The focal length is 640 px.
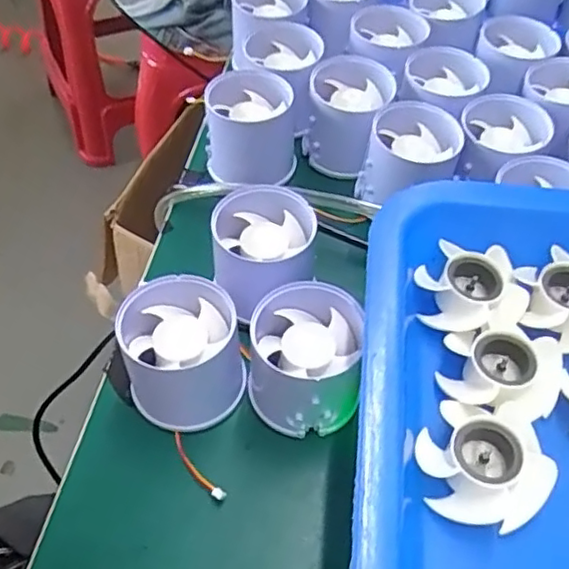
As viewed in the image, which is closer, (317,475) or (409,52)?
(317,475)

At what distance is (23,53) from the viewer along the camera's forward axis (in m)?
1.741

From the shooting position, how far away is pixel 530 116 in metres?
0.377

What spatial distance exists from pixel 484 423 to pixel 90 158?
4.631 ft

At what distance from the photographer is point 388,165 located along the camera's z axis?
0.359m

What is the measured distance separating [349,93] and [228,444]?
223mm

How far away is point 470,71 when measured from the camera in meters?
0.403

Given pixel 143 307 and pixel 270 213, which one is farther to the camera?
pixel 270 213

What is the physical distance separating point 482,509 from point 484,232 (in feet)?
0.376

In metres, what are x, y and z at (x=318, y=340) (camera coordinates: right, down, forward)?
(0.016, 0.026, 0.290)

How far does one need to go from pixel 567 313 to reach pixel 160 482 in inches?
7.43

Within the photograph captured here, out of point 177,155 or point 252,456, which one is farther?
point 177,155

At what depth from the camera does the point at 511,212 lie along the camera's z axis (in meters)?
0.264

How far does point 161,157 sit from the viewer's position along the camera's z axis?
40.66 inches

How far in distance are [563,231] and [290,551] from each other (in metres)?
0.178

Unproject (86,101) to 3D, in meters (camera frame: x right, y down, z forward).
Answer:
(-0.420, -0.388, 1.404)

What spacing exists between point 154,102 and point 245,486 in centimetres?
96.4

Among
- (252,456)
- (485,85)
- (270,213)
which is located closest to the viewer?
(252,456)

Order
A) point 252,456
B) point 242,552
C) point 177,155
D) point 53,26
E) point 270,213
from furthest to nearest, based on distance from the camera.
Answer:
point 53,26
point 177,155
point 270,213
point 252,456
point 242,552

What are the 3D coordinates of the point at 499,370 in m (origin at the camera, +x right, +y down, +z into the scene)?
(0.081, 0.032, 0.236)

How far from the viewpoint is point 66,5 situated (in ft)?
4.212

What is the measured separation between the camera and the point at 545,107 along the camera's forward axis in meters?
0.379

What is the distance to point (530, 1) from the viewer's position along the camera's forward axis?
50.9cm
